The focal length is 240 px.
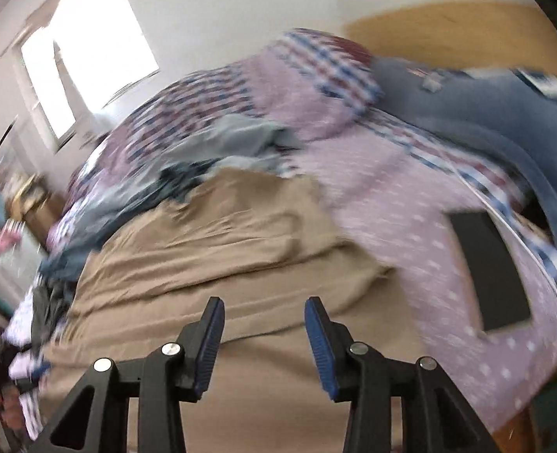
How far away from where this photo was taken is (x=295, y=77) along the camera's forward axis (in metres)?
0.695

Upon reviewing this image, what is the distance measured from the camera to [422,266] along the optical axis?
0.216 m

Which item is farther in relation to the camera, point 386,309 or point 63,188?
point 63,188

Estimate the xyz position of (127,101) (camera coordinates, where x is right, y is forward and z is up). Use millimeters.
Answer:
(-891, 1089, 776)

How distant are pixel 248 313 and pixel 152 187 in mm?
473

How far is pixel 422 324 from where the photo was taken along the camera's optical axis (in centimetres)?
17.5

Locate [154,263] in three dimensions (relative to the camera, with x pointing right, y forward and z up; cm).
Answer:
(-21.4, 37.3, -6.2)

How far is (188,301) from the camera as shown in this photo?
10.77 inches

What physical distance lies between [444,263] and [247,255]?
0.240m

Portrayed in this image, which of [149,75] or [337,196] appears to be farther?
[149,75]

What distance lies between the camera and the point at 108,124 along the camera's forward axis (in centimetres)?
107.3

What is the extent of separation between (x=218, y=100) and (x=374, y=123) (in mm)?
577

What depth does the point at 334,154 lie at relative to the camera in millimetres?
517

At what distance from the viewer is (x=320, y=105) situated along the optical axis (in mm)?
643

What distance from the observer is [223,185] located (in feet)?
1.508

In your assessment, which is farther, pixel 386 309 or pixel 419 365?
pixel 386 309

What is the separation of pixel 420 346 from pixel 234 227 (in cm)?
31.5
